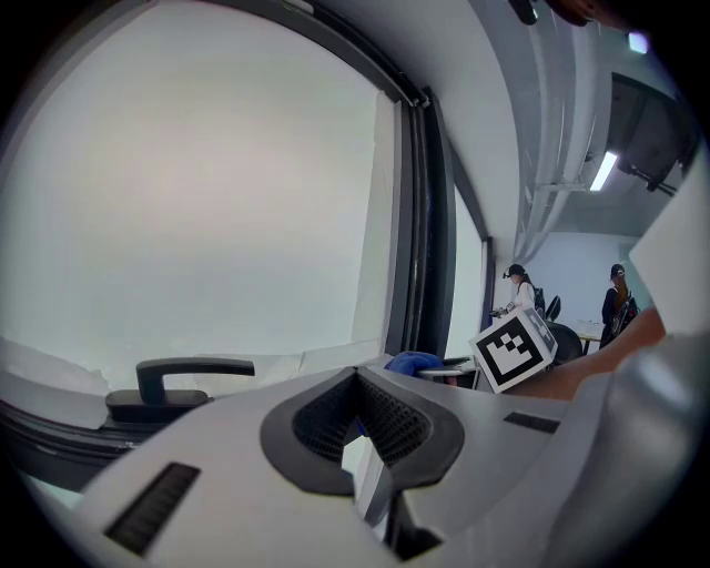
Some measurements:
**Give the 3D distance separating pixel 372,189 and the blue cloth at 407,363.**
13.1 inches

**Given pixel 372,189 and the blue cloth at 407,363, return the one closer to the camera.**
the blue cloth at 407,363

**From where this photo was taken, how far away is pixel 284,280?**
8.4 inches

